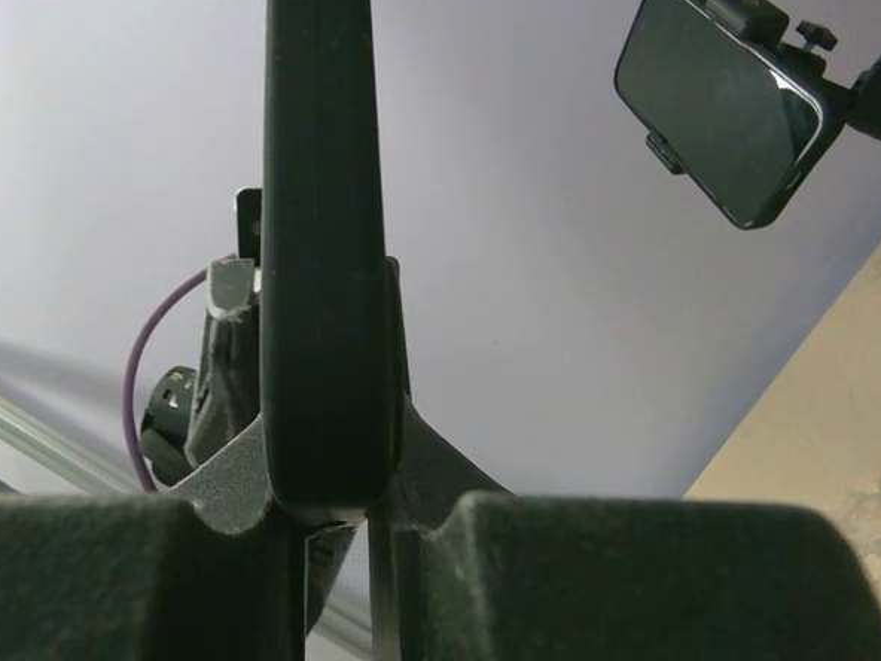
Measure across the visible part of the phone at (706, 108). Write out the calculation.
Real span ≈ 7.9 cm
Edges: (663, 160), (761, 43)
Span in the image = √((761 − 663)² + (160 − 43)²) = 153 px
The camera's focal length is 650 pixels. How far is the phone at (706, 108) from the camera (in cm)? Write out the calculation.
Depth = focal length × real span ÷ span in the image = 650 × 7.9 ÷ 153 = 33.6 cm
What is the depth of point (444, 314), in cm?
64.1
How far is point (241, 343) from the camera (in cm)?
25.9
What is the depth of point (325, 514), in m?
0.071
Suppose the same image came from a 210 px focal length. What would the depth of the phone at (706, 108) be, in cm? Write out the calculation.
Depth = focal length × real span ÷ span in the image = 210 × 7.9 ÷ 153 = 10.8 cm
